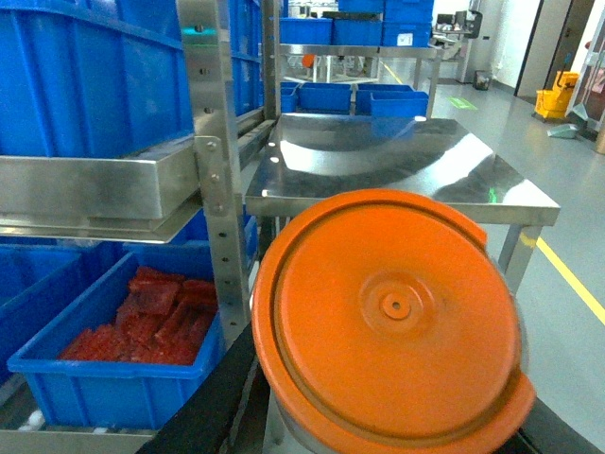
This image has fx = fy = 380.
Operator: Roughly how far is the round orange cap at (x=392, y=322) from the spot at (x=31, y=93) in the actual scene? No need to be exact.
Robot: Roughly 19 inches.
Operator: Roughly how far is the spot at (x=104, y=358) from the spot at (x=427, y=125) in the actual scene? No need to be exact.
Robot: Roughly 40 inches.
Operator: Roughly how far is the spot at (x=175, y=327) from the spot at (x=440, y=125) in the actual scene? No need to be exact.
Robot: Roughly 36 inches.
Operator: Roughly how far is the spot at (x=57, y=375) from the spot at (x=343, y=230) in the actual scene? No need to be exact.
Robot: Roughly 32 inches.
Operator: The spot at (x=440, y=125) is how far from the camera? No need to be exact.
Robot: Roughly 44 inches.
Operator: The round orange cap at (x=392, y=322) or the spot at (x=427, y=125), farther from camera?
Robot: The spot at (x=427, y=125).
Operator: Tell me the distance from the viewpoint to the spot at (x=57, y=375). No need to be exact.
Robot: Roughly 27 inches.
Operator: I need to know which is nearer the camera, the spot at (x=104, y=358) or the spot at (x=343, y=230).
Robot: The spot at (x=343, y=230).
